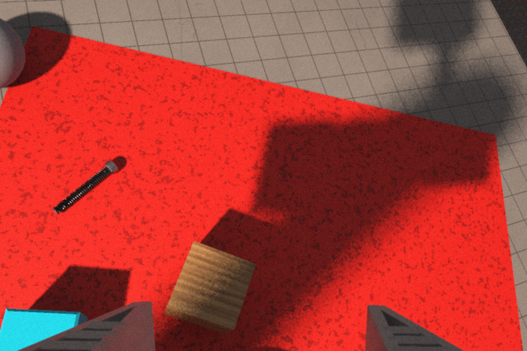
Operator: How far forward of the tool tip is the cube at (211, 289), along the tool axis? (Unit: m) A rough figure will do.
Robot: 0.08 metres
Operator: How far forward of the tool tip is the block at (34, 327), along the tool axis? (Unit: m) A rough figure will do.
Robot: 0.05 metres
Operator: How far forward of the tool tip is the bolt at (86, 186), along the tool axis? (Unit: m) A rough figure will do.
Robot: 0.12 metres
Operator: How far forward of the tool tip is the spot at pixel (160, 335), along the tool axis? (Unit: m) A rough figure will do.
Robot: 0.09 metres
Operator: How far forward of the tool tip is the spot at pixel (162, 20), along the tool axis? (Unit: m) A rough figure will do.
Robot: 0.20 metres
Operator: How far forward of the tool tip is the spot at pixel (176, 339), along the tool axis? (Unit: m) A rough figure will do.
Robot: 0.09 metres
